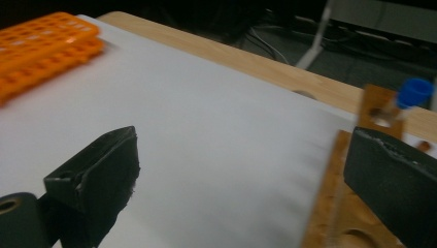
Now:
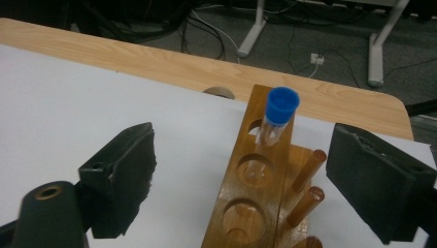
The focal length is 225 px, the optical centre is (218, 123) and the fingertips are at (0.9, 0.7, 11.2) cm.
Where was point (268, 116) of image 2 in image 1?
[401, 100]
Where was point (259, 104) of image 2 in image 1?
[373, 98]
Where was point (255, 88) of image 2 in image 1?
[367, 87]
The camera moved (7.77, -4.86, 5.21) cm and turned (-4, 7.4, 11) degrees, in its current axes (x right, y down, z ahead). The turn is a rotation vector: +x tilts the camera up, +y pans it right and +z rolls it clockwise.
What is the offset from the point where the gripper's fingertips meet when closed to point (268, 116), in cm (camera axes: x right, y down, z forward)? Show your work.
Same point in image 1: (401, 100)
Lens distortion: small
With the camera's turn undone = (401, 100) rotated by (4, -7.4, -11) degrees = (351, 57)
Parallax in x = 351 - 268 = 83 px
Pixels from centre = 351 - 218 = 133 px
Depth = (focal length * move right - pixels from centre * move ahead) / parallax = (225 * 7.77 - 133 * 5.21) / 83 = (1748.25 - 692.93) / 83 = 1055.32 / 83 = 12.7 cm
Right of the camera = (x - centre x) * depth / focal length = (268 - 218) * 12.7 / 225 = 2.8 cm
Down from the camera = (y - centre y) * depth / focal length = (116 - 123) * 12.7 / 225 = -0.4 cm
Offset = (right, down, depth) - fingertips = (2.8, -0.4, 12.7) - (0.9, 0.7, 11.2) = (1.9, -1.1, 1.5) cm
Would the fingertips close on that exact spot? no
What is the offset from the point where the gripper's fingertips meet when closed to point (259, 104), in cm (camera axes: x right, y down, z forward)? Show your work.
Same point in image 1: (373, 98)
Lens distortion: small
With the camera's turn undone = (373, 98) rotated by (4, -7.4, -11) degrees = (327, 60)
Parallax in x = 327 - 259 = 68 px
Pixels from centre = 327 - 218 = 109 px
Depth = (focal length * move right - pixels from centre * move ahead) / parallax = (225 * 7.77 - 109 * 5.21) / 68 = (1748.25 - 567.89) / 68 = 1180.36 / 68 = 17.4 cm
Right of the camera = (x - centre x) * depth / focal length = (259 - 218) * 17.4 / 225 = 3.2 cm
Down from the camera = (y - centre y) * depth / focal length = (104 - 123) * 17.4 / 225 = -1.5 cm
Offset = (right, down, depth) - fingertips = (3.2, -1.5, 17.4) - (0.9, 0.7, 11.2) = (2.3, -2.2, 6.2) cm
Would the fingertips close on that exact spot? no
